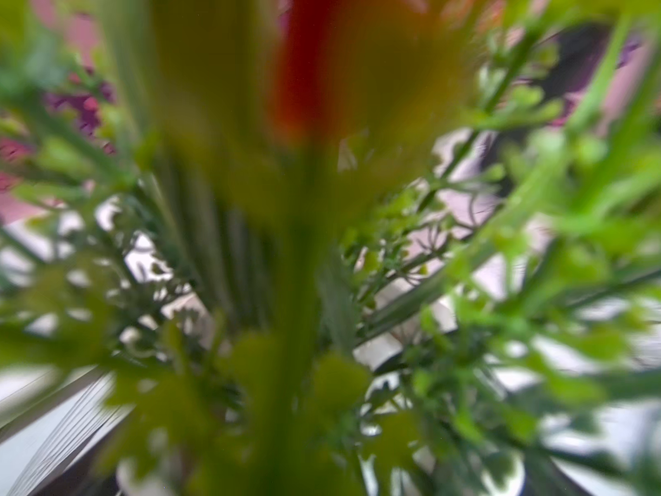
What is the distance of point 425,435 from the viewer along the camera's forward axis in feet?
0.262

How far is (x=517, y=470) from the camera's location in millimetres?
63

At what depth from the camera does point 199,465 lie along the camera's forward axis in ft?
0.181

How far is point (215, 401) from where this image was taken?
6.3 centimetres

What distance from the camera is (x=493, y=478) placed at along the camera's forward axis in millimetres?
65

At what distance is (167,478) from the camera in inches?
2.28

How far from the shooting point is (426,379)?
7.5 centimetres

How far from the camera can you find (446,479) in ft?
0.237
